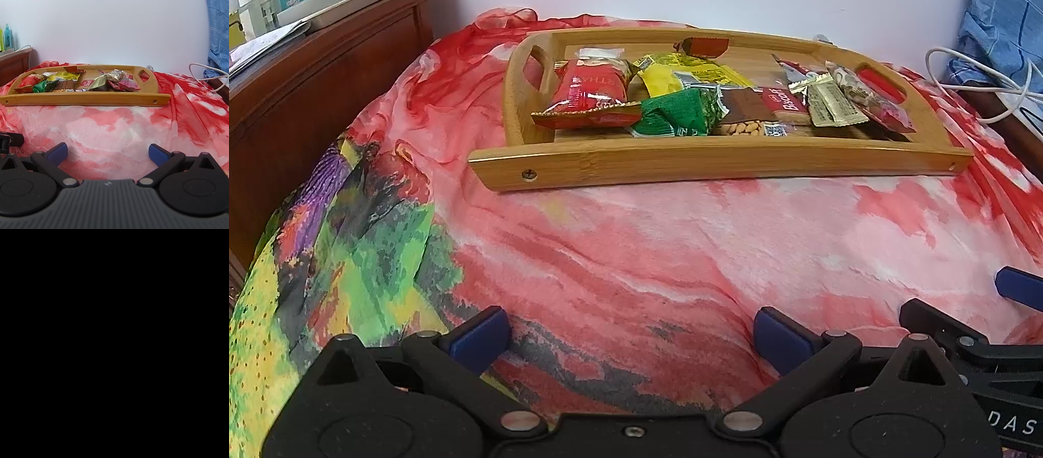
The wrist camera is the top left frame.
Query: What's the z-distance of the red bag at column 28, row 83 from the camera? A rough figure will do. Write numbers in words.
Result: Twenty-five centimetres.
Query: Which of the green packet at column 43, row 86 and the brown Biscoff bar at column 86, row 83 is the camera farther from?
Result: The brown Biscoff bar.
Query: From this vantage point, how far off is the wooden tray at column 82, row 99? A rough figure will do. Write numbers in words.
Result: Twenty-three centimetres.
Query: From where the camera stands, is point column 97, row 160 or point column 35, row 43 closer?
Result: Point column 97, row 160.
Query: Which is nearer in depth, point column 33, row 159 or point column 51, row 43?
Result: Point column 33, row 159.
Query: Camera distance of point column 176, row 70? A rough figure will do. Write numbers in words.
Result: Fifty-eight centimetres.
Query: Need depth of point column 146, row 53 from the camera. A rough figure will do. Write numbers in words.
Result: Fifty-six centimetres.
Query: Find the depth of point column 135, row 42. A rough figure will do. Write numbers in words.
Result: Fifty-four centimetres.
